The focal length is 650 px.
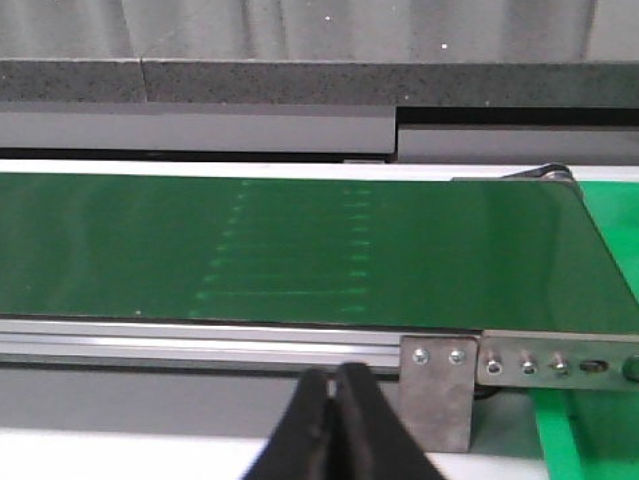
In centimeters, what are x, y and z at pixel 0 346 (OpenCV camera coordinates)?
(-15.2, 5.1, 32.1)

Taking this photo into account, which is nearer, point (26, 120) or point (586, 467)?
point (586, 467)

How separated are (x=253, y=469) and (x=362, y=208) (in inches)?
12.22

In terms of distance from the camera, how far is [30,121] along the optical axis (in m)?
0.628

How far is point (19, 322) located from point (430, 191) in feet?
0.775

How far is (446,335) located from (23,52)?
49.8 cm

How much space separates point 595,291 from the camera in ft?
1.001

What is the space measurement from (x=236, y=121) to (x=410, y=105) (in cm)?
16.0

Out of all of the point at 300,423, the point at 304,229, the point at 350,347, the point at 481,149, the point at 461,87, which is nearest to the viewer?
the point at 300,423

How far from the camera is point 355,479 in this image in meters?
0.080

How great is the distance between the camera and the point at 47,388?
0.368 metres

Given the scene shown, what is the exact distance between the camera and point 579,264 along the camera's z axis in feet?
1.068

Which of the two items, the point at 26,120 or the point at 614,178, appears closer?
the point at 614,178

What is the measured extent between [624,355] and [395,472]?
0.751ft

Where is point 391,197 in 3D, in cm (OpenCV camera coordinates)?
(4.4, -2.6, 39.6)

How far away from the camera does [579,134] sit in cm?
57.5

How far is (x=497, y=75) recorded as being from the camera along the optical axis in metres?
0.544

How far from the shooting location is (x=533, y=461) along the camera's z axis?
12.13 inches

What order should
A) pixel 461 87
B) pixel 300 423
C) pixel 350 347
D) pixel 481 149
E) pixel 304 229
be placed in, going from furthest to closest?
pixel 481 149, pixel 461 87, pixel 304 229, pixel 350 347, pixel 300 423

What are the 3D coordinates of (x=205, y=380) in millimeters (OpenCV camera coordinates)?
(-63, 78, 366)

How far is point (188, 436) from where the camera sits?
333 mm

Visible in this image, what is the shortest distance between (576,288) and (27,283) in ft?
0.884

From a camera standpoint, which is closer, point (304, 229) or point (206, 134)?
point (304, 229)
